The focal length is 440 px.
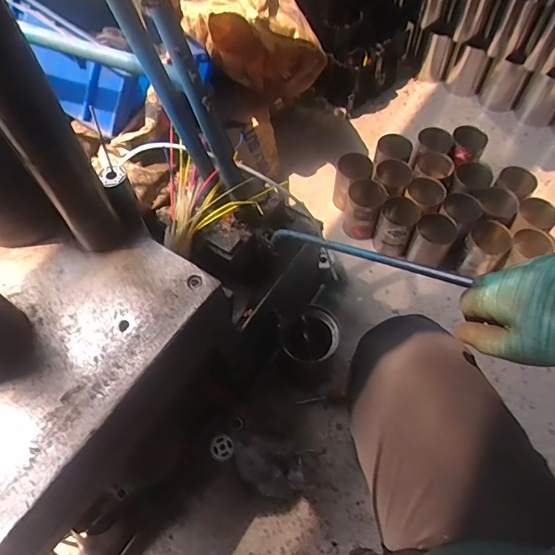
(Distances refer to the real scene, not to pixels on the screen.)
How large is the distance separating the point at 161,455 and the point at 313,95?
1.140 meters

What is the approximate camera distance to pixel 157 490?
2.750ft

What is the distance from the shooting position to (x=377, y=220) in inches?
42.66

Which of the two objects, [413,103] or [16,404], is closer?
[16,404]

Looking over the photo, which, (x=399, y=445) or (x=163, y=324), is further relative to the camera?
(x=163, y=324)

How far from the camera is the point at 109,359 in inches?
21.31

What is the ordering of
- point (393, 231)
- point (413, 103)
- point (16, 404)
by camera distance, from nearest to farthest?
point (16, 404), point (393, 231), point (413, 103)

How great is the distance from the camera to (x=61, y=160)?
0.499m

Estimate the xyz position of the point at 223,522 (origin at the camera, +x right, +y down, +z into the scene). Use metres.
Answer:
(-0.102, 0.465, 0.836)

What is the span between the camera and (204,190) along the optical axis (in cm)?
72.2

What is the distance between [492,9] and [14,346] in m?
1.512

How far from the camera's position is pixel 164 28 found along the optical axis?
0.488 m

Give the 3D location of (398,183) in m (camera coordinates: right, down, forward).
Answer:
(0.307, -0.239, 1.130)

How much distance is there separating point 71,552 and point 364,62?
56.81 inches

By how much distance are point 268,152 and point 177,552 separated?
37.10 inches

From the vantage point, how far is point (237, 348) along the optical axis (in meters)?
0.911

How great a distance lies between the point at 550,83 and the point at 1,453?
1614mm

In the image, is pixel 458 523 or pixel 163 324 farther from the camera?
pixel 163 324

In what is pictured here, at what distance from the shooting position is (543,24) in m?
1.295

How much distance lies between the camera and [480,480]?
0.452 m

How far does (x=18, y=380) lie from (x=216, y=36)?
0.948 meters

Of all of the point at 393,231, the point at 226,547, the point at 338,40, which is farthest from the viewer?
the point at 338,40

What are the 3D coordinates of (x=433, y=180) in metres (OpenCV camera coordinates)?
(0.384, -0.237, 1.092)
